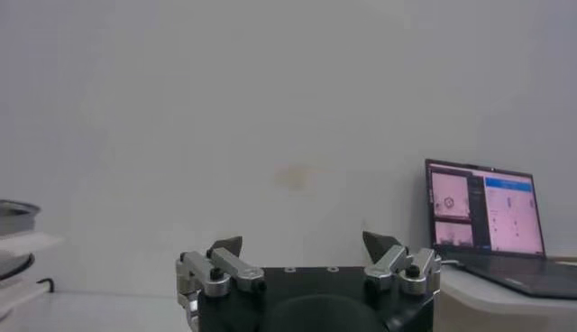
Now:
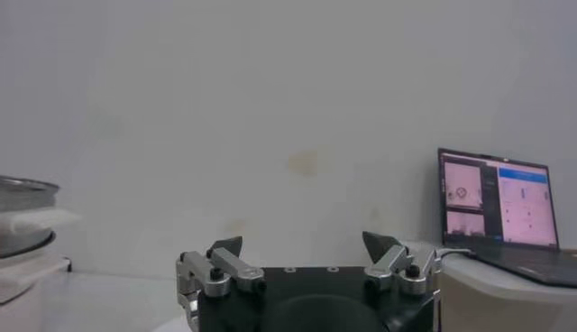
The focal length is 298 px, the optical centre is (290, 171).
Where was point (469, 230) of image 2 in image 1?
[457, 240]
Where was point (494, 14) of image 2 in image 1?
[476, 28]
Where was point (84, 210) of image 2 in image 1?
[69, 228]
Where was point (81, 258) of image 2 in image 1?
[63, 278]
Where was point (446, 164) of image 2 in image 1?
[434, 175]
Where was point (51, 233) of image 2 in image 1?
[30, 256]
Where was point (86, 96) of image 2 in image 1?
[71, 111]
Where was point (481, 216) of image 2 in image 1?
[469, 226]
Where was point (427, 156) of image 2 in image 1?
[415, 167]
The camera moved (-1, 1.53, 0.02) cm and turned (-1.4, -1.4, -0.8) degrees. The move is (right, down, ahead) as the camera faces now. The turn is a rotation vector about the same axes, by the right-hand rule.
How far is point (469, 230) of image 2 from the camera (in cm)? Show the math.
In image 1: (457, 240)
Lens distortion: small
With the camera's turn undone = (457, 240) rotated by (1.4, 1.4, 0.8) degrees = (465, 236)
Shift in y = 236 - 230 = 6 px, too small to triangulate
Depth by eye ≈ 74.7 cm
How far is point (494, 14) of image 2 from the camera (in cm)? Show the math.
In image 1: (476, 28)
Lens distortion: small
With the camera's turn undone = (476, 28) rotated by (1.4, 1.4, 0.8) degrees = (491, 19)
Shift in y = 19 - 14 = 5 px, too small to triangulate
Depth by eye ≈ 86.1 cm
